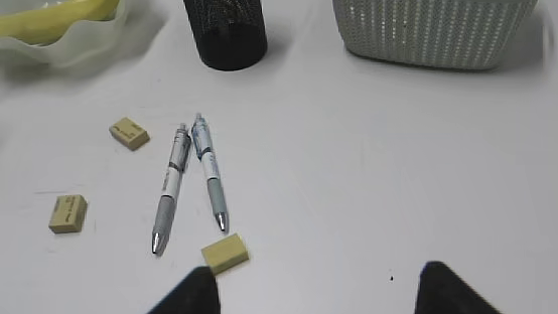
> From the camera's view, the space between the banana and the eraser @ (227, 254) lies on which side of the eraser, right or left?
left
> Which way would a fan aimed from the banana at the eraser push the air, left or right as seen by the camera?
right
